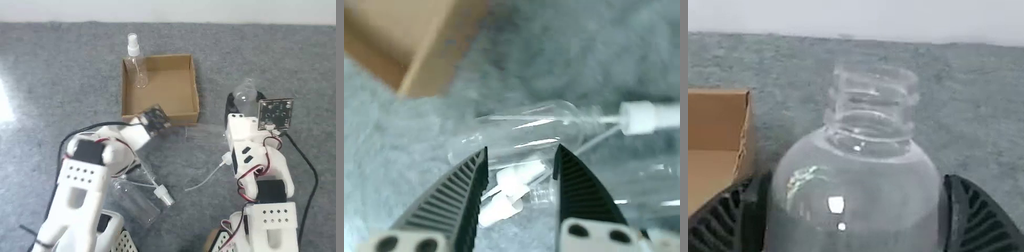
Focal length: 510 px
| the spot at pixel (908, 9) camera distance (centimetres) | 46 |
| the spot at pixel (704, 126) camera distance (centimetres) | 35 |
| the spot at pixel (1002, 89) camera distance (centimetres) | 43 |
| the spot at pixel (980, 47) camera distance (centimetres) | 47 |
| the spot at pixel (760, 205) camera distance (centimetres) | 12 |
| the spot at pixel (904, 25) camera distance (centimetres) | 47 |
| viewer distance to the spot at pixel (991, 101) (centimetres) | 41 |
